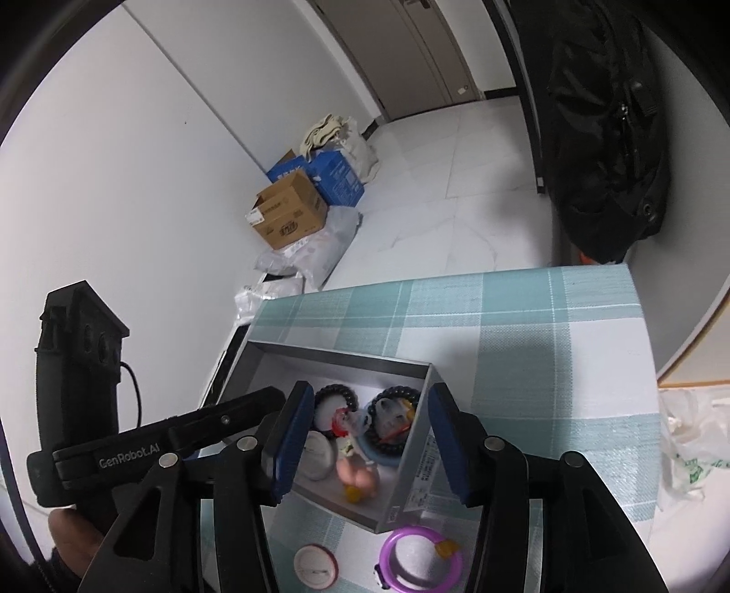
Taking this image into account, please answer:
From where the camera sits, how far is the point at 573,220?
30.3 cm

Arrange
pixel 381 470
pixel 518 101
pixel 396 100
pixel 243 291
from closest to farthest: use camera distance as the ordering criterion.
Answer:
pixel 381 470
pixel 243 291
pixel 518 101
pixel 396 100

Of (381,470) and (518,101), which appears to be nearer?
(381,470)

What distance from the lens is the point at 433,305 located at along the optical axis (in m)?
0.249

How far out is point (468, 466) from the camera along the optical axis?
70 mm

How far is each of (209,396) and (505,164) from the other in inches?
61.44

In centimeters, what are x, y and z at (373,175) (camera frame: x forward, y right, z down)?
(143.8, 0.9, -78.9)

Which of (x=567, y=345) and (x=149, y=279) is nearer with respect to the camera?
(x=567, y=345)

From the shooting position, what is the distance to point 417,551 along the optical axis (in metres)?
0.135

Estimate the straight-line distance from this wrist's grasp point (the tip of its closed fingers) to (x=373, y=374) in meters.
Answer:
0.069

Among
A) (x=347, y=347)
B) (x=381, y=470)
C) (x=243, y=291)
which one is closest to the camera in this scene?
(x=381, y=470)

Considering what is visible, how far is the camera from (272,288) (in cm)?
103.6

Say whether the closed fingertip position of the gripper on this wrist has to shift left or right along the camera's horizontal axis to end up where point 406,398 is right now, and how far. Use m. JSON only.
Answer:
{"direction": "right", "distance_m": 0.023}

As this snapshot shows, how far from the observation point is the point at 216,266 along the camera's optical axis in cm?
98.3

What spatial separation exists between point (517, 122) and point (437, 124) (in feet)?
1.900

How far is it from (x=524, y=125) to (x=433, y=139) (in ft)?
1.875

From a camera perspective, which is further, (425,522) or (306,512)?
(306,512)

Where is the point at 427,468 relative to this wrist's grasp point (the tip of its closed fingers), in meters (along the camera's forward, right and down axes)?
(0.022, 0.032, 0.056)

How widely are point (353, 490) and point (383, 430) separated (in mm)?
49

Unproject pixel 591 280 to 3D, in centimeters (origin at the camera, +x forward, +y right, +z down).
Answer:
(17.9, 18.1, -3.0)

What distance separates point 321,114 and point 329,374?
1844 mm

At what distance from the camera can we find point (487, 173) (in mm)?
1020

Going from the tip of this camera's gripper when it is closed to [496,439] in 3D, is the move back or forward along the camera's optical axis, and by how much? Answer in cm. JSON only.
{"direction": "back", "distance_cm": 5.3}

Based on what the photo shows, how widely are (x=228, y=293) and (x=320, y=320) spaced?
901mm

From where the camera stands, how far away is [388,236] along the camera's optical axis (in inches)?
41.70

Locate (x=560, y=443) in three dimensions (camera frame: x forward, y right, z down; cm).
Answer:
(13.5, 11.9, 8.0)

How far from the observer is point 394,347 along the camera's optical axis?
24.4 centimetres
